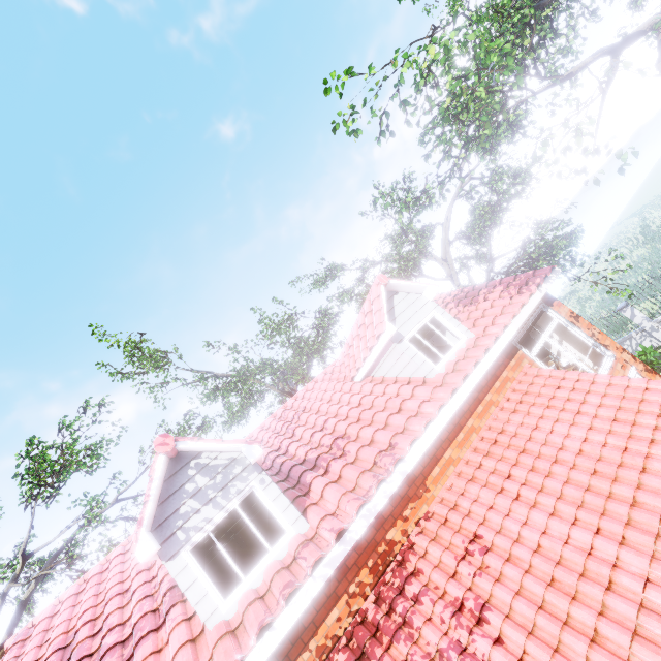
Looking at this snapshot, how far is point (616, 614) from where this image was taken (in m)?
4.02

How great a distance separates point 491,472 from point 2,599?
1816 centimetres

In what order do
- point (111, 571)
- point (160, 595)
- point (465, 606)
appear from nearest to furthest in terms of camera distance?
point (465, 606) → point (160, 595) → point (111, 571)

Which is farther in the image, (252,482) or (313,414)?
(313,414)

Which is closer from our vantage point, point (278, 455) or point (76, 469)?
point (278, 455)

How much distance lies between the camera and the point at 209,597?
4.92 m

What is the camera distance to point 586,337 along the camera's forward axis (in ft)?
30.9

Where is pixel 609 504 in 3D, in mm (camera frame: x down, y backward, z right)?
(2631, -4996, 4223)

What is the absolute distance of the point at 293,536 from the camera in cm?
550

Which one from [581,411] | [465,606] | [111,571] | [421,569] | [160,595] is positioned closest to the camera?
[465,606]

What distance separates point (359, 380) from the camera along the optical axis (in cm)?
992

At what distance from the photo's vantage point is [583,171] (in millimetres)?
5867

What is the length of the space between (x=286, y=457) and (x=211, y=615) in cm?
358

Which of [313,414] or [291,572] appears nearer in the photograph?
[291,572]

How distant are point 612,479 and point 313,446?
221 inches

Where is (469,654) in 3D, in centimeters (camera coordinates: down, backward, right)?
(418, -426, 179)

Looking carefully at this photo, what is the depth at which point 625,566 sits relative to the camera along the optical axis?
14.3 feet

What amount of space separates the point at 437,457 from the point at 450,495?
29.1 inches

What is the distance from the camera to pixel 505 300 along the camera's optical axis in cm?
933

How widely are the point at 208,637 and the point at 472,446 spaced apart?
18.3ft

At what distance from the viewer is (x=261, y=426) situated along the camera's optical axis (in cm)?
1108

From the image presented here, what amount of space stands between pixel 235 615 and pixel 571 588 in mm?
4665

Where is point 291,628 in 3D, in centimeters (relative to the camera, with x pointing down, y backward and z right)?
(445, -493, -58)
